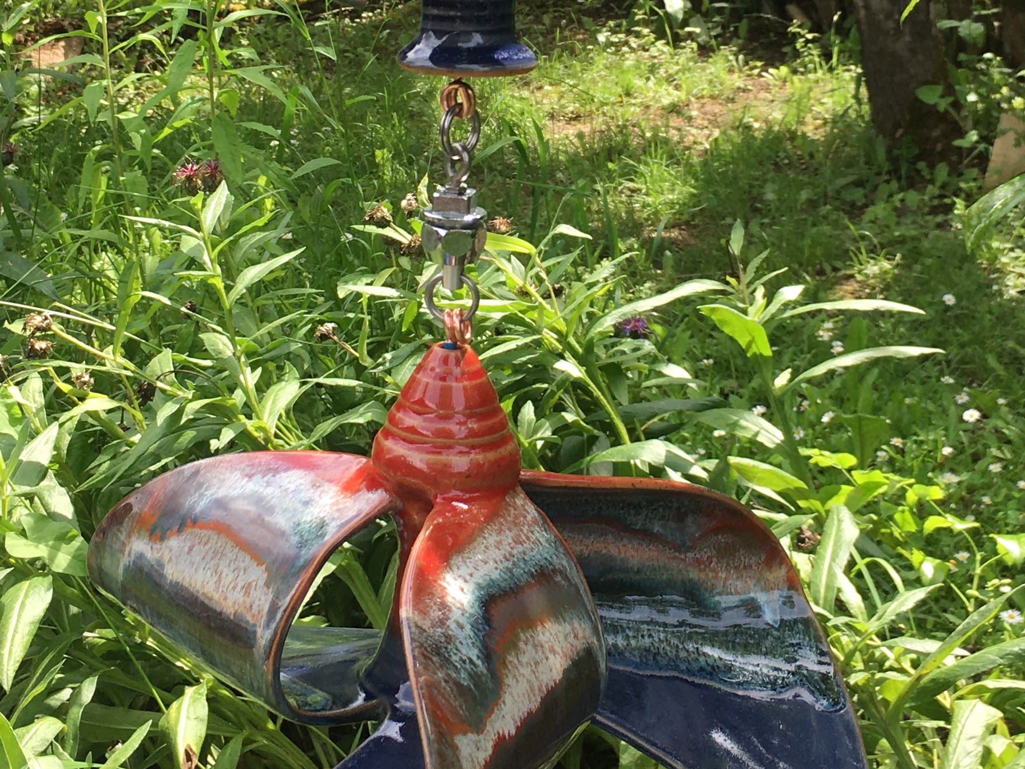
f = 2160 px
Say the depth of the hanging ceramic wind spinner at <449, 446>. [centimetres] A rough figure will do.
The depth is 83 cm.
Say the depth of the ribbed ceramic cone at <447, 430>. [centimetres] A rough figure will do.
The depth is 83 cm.
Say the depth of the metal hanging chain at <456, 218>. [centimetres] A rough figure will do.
The depth is 82 cm.
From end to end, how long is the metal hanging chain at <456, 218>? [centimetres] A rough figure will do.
Maybe 10 cm.
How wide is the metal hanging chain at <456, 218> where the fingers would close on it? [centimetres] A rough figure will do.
2 cm
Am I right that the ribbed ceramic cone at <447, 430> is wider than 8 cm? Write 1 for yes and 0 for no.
0
